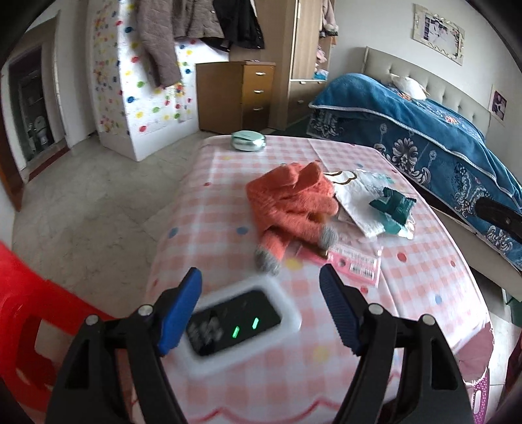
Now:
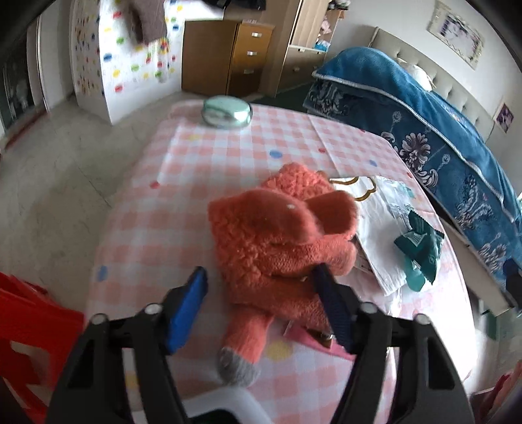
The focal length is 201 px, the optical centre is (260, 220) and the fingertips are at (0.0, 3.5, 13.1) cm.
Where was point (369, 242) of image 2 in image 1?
[350, 205]
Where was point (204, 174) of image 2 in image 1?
[239, 177]
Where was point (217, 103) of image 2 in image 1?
[240, 135]
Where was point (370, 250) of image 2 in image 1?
[351, 210]
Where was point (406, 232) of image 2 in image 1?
[378, 197]
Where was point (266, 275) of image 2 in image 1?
[280, 211]
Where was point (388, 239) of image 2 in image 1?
[365, 204]
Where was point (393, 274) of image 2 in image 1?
[371, 223]
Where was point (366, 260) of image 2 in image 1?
[349, 216]
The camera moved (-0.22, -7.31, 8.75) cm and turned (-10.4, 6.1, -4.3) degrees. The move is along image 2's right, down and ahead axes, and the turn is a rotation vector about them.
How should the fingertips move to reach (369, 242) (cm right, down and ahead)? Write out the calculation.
Match in image 1: (350, 205)
Lens distortion: large, but it mostly cancels out here
With the camera's turn undone = (350, 205) rotated by (10.4, -6.1, 4.3) degrees = (330, 175)
Shift in y = 175 − 242 = -67 px
Pixels from centre = 175 − 220 = -45 px
Depth = (focal length × move down − pixels from centre × move ahead) ÷ shift = (201 × (-7.31) − (-45) × 8.75) ÷ (-67) = (-1469.31 − (-393.75)) ÷ (-67) = -1075.56 ÷ (-67) = 16.1 cm
Right of the camera ≈ 9.8 cm
Down from the camera ≈ 1.9 cm
Offset = (right, down, depth) − fingertips = (9.8, 1.9, 16.1) − (0.0, 3.5, 13.1) = (9.8, -1.6, 3.0) cm
Would closing now pinch that exact spot? no
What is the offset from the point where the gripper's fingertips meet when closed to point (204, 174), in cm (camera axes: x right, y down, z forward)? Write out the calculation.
Match in image 1: (239, 177)
Lens distortion: small
With the camera's turn undone = (239, 177) rotated by (10.4, -6.1, 4.3) degrees = (220, 133)
Shift in y = 133 − 174 = -41 px
Pixels from centre = 133 − 220 = -87 px
Depth = (focal length × move down − pixels from centre × move ahead) ÷ shift = (201 × (-7.31) − (-87) × 8.75) ÷ (-41) = (-1469.31 − (-761.25)) ÷ (-41) = -708.06 ÷ (-41) = 17.3 cm
Right of the camera ≈ -5.0 cm
Down from the camera ≈ -4.2 cm
Offset = (right, down, depth) − fingertips = (-5.0, -4.2, 17.3) − (0.0, 3.5, 13.1) = (-5.0, -7.7, 4.2) cm
Would closing now pinch that exact spot? no
